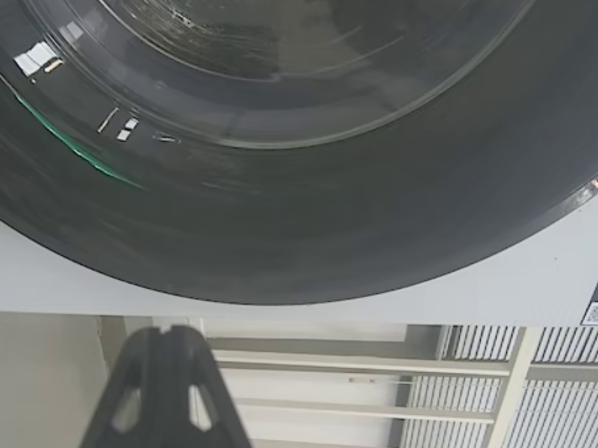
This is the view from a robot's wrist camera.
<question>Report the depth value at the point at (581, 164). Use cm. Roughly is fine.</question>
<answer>about 35 cm</answer>
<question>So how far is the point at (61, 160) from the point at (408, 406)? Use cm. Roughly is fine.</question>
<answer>about 141 cm</answer>
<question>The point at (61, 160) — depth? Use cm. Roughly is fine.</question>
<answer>about 35 cm</answer>
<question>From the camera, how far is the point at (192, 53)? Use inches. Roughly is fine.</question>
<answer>about 15 in</answer>
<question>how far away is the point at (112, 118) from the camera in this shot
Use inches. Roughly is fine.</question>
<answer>about 14 in</answer>
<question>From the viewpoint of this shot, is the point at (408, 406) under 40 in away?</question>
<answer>nope</answer>
